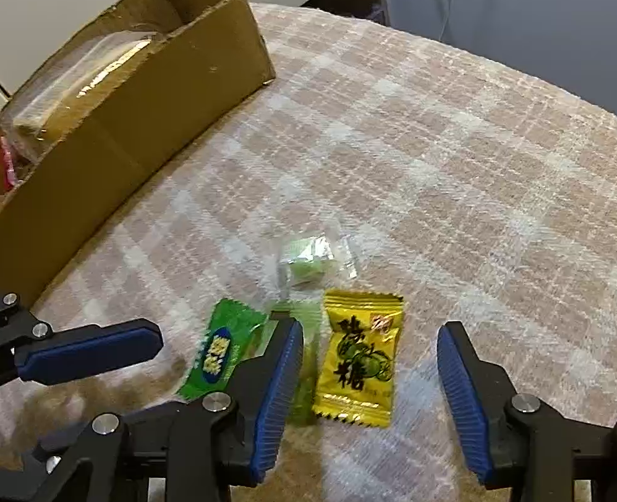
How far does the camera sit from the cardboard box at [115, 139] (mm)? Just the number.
176

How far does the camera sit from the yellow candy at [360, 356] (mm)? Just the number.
127

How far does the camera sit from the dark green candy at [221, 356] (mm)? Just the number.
144

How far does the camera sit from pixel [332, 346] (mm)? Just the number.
132

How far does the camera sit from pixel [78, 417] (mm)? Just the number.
157

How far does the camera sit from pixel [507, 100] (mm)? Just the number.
162

